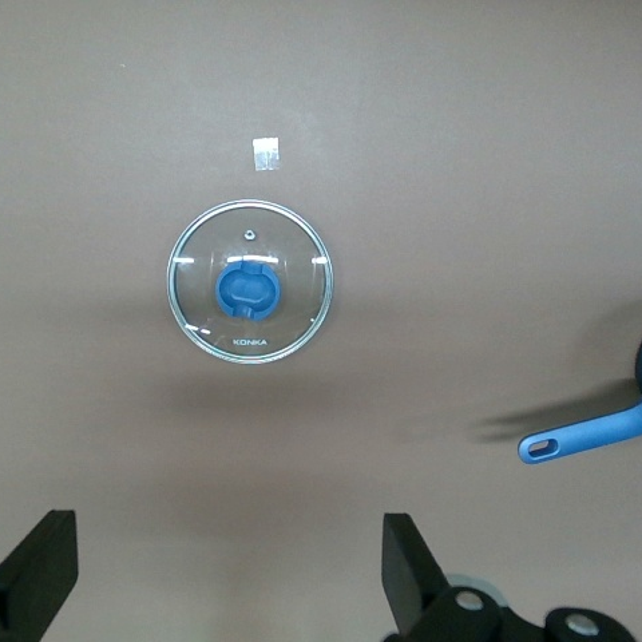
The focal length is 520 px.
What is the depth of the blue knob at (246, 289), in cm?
48.7
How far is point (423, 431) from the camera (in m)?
0.57
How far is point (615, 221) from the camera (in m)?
0.52
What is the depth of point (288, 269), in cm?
52.9
